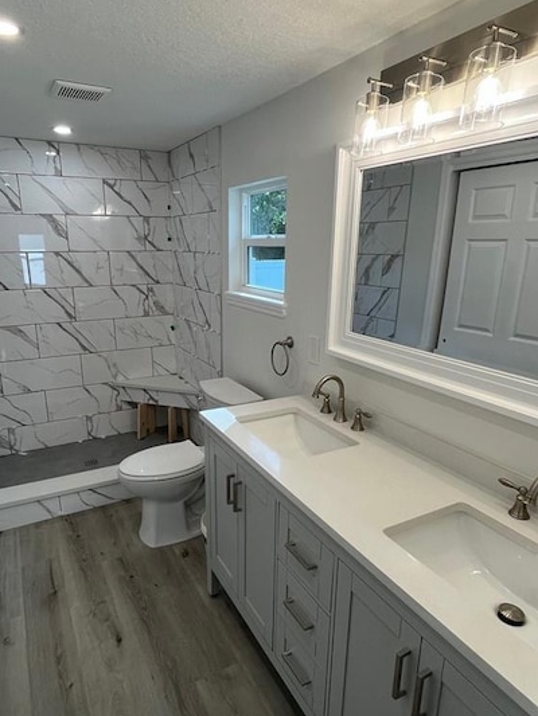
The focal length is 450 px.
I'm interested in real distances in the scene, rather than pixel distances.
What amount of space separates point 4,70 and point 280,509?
197 cm

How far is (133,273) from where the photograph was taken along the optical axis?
352 cm

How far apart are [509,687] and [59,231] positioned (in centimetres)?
341

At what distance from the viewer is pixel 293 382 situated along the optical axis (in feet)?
7.32

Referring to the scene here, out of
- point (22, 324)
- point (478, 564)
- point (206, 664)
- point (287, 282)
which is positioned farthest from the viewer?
point (22, 324)

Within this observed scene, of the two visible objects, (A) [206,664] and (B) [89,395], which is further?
(B) [89,395]

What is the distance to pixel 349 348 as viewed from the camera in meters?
1.87

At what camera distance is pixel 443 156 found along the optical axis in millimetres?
1430

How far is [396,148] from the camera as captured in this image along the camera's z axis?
1.57 m

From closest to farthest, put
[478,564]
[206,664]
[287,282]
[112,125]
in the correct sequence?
[478,564] → [206,664] → [287,282] → [112,125]

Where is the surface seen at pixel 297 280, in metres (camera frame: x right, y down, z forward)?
(0.13, -0.36, 2.13)

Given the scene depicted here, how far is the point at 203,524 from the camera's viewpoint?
2.41 m

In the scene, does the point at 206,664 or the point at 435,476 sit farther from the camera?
the point at 206,664

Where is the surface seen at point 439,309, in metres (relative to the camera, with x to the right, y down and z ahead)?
(0.54, -0.15, 1.49)

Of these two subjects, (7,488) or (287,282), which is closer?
(287,282)

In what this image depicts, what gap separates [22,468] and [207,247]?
1.98 metres

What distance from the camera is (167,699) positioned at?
1.61 m

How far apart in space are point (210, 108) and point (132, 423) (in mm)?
2438

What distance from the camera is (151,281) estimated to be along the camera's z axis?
11.8ft

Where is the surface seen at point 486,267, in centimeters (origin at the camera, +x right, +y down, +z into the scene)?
(62, -25, 134)

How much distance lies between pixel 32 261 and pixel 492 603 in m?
3.27

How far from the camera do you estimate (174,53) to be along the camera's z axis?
1647 mm

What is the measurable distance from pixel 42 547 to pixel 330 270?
2136mm
